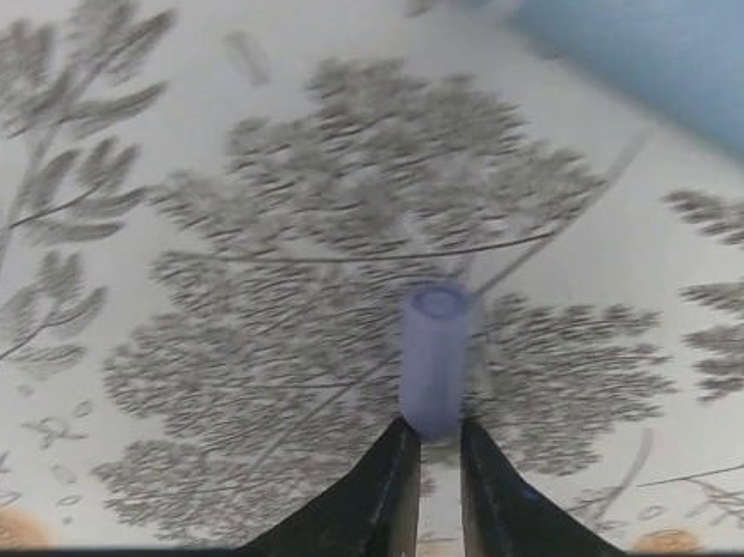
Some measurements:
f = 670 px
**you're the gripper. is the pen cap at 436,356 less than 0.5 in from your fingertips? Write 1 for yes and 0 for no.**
0

